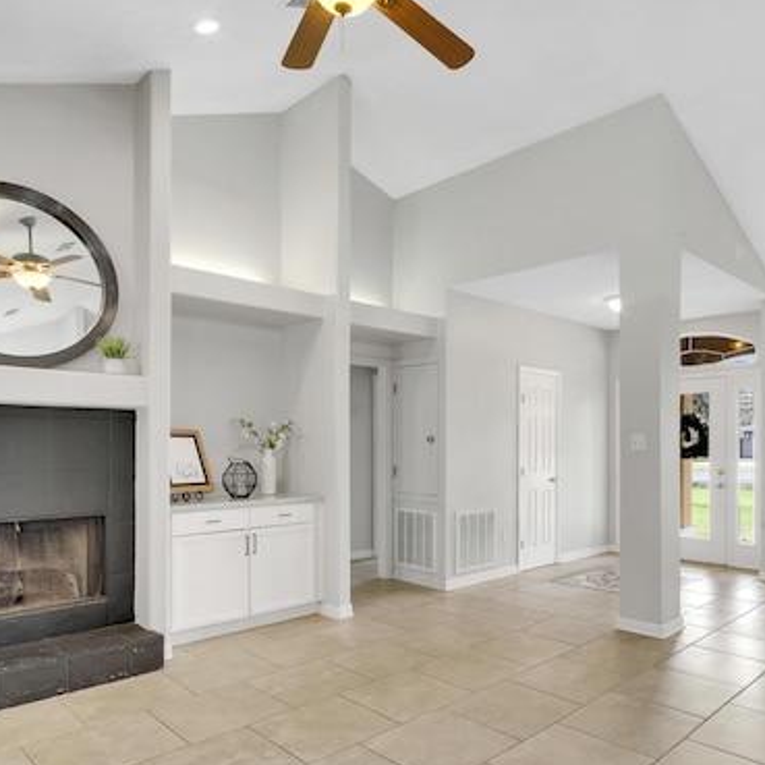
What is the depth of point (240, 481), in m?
4.891
